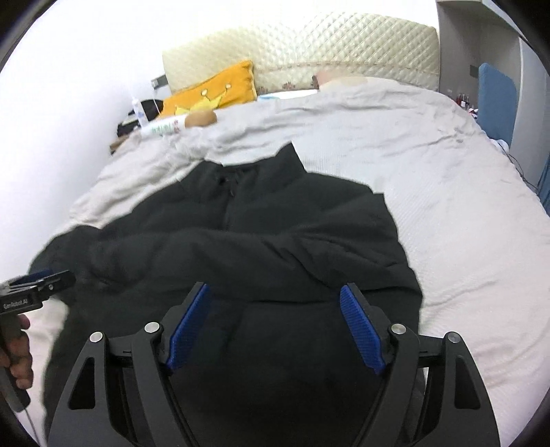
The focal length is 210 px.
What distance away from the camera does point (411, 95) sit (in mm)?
626

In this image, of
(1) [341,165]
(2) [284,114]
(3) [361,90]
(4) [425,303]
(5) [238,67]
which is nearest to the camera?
(4) [425,303]

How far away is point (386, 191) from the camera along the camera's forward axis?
34.2 centimetres

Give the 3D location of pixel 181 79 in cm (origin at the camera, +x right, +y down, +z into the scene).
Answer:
(-61.3, -97.1, 101.7)

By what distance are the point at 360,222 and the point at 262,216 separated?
0.417 feet

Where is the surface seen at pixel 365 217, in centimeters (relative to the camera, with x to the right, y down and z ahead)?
(10.8, -1.4, 23.7)

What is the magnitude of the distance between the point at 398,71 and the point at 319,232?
125.4 centimetres

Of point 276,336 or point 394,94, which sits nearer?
point 276,336

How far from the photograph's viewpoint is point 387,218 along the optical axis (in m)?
0.233

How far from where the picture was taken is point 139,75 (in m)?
1.030

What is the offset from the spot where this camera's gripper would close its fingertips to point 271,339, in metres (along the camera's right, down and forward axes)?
(-0.005, 0.062, 0.041)

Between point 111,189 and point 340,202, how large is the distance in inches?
24.82

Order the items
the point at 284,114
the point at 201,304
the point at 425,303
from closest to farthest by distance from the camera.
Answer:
the point at 201,304 < the point at 425,303 < the point at 284,114

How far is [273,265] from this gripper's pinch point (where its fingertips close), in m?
0.072

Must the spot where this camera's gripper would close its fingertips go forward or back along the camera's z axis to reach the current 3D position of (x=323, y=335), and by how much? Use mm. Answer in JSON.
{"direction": "forward", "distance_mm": 34}

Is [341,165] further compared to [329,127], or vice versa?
[329,127]

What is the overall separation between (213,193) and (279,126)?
1.232 feet

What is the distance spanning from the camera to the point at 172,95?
1.104 m

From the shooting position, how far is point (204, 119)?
72.5 cm

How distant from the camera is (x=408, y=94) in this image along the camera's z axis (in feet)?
2.066

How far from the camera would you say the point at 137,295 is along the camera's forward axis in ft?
0.680

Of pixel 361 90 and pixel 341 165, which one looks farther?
pixel 361 90

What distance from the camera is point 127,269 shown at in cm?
21.5

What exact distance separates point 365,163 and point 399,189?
100 mm

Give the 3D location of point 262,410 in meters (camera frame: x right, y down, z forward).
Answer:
(-0.011, 0.149, 0.127)

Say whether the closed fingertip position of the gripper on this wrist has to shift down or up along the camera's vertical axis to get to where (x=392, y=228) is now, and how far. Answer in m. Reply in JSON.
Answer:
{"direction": "up", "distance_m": 0.037}

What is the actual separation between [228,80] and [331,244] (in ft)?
3.746
